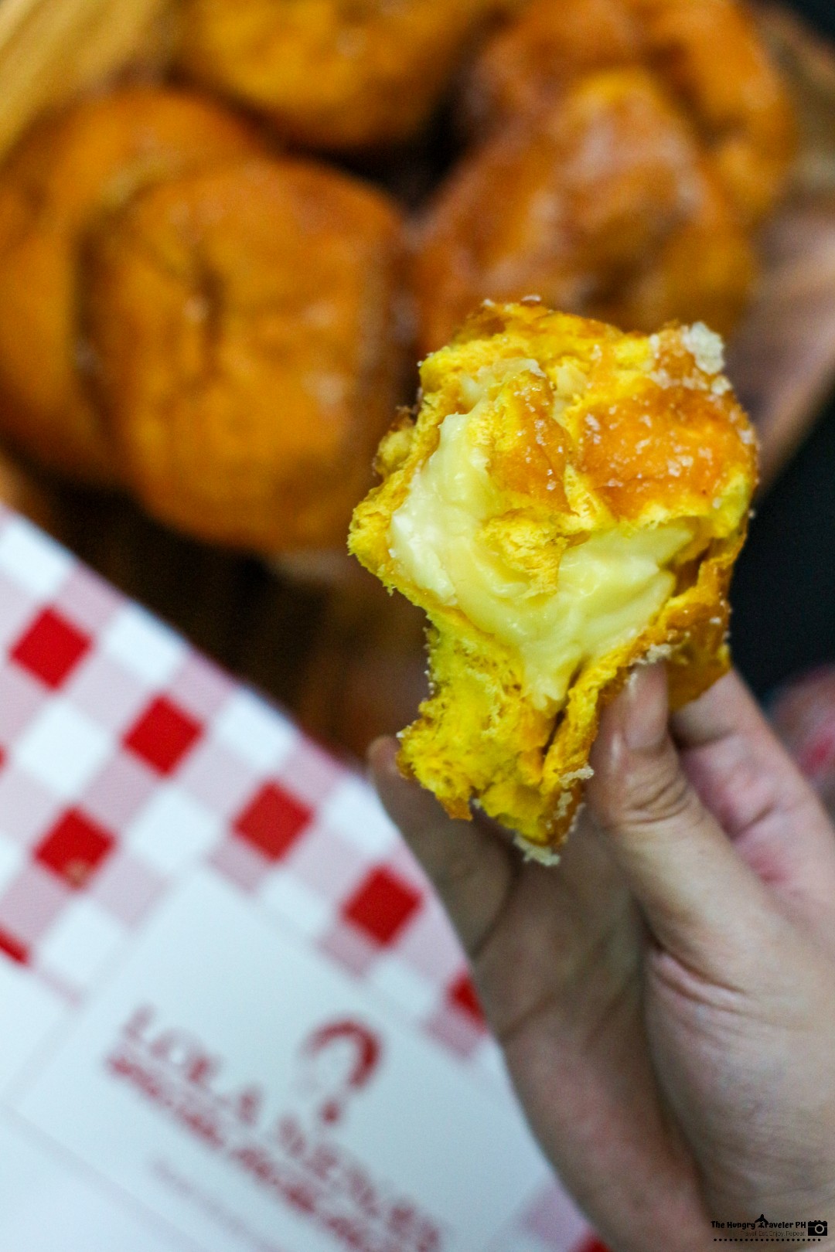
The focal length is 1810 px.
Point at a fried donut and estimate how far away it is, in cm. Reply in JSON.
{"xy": [556, 546], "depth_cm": 28.8}
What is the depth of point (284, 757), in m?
0.411
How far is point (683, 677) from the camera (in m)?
0.326
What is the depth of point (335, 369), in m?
0.425
